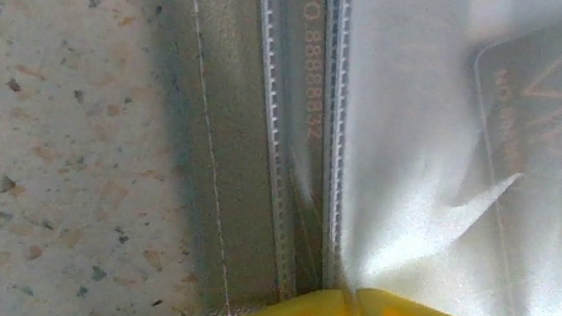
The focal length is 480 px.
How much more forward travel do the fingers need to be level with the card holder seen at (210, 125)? 0.6 cm.
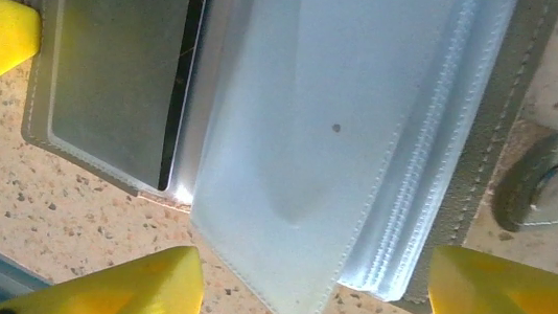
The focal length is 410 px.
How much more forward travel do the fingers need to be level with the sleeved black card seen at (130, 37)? 5.4 cm.
